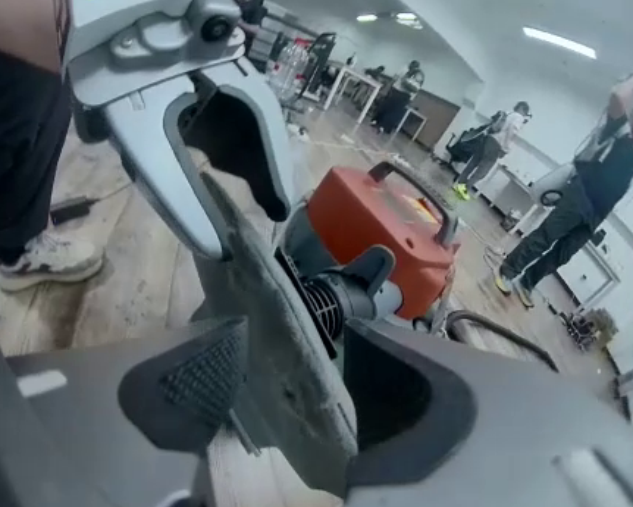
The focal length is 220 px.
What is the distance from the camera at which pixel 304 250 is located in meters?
0.266

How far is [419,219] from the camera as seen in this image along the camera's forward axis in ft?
0.928

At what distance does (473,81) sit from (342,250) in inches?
267.84

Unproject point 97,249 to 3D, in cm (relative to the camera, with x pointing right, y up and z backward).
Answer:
(-54.6, -1.3, -41.4)

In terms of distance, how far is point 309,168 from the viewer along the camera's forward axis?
4.490 feet

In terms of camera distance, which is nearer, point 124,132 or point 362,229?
point 124,132

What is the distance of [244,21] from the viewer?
1652 millimetres

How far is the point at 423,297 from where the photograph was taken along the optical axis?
239mm

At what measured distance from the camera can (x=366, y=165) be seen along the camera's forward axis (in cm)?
196.0

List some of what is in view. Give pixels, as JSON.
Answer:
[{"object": "collar", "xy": [275, 329]}]

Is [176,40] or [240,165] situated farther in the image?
[240,165]

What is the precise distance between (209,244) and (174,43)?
106 mm

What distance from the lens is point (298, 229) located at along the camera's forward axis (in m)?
0.276

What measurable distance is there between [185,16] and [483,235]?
307.5 centimetres

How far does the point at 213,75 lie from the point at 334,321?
19.4cm

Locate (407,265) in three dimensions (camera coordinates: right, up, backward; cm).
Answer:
(8.9, -1.3, -21.5)

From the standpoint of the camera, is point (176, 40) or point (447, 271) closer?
point (176, 40)

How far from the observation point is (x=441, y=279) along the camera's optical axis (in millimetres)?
236
